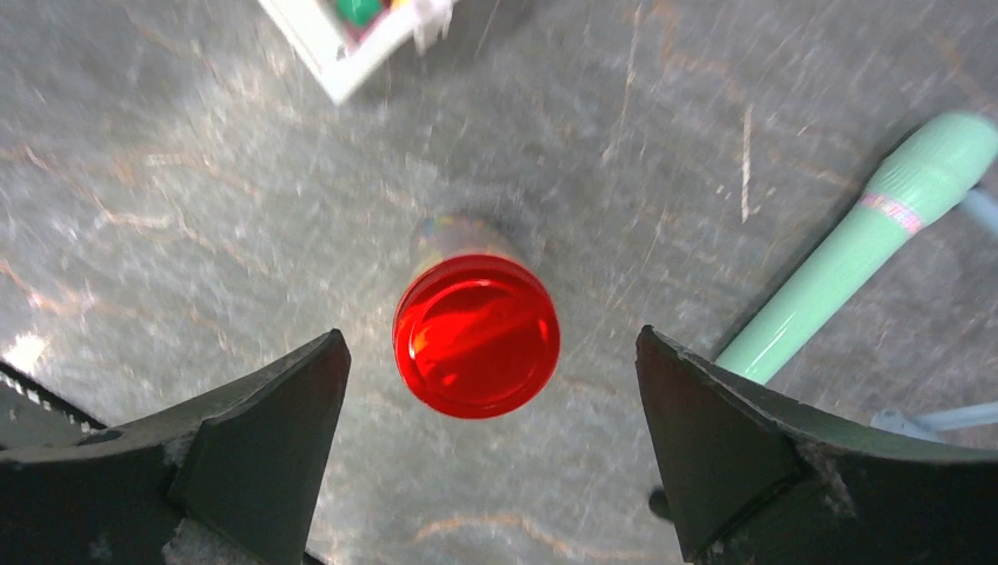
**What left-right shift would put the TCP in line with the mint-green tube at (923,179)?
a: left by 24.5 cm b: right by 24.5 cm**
b

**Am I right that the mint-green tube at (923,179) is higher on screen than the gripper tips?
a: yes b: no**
a

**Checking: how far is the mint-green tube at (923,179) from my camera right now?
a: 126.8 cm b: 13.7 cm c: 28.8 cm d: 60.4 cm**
c

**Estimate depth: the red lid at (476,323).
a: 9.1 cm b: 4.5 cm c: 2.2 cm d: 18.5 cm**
d

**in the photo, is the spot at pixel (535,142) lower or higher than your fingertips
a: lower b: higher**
b

